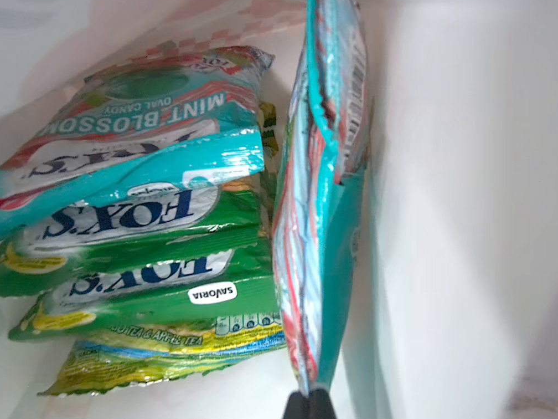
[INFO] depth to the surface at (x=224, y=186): 17.6 cm
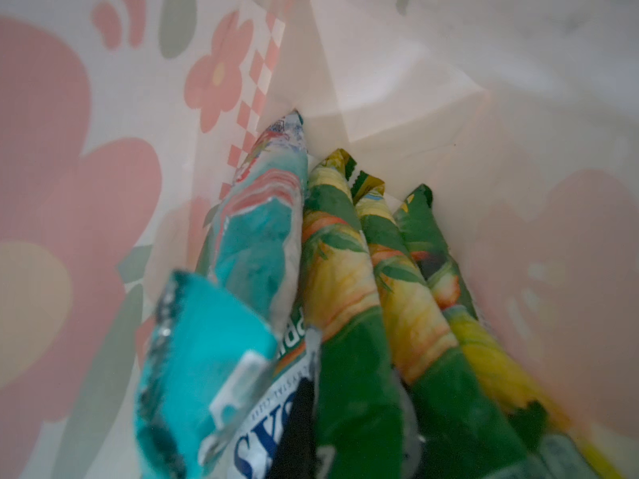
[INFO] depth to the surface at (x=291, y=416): 7.3 cm
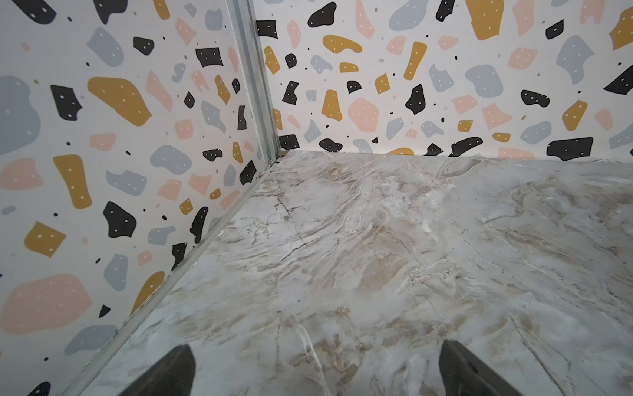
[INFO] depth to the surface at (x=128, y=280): 29.8 cm
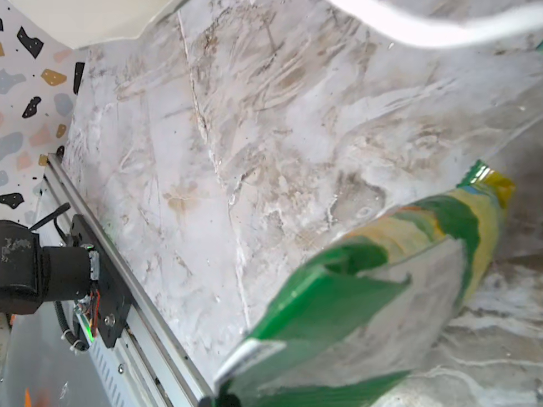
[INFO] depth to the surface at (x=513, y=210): 18.2 cm
